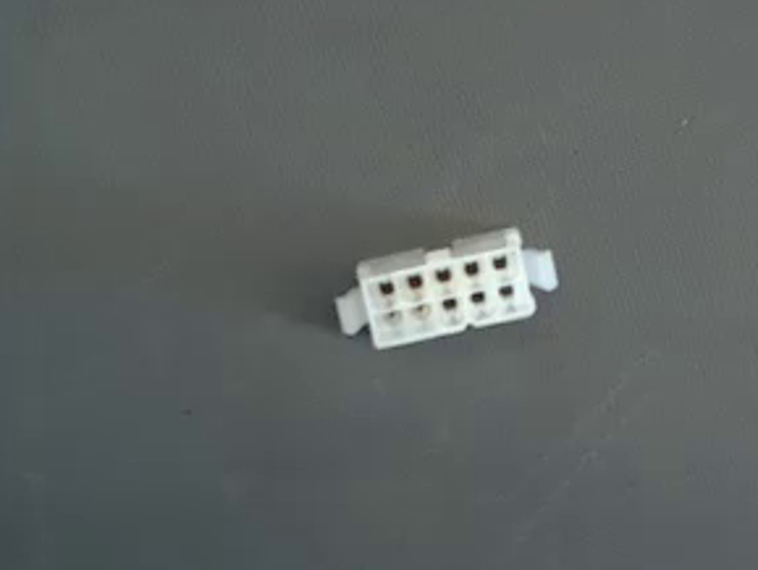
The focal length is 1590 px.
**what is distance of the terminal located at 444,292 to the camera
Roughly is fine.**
Its depth is about 22 cm.

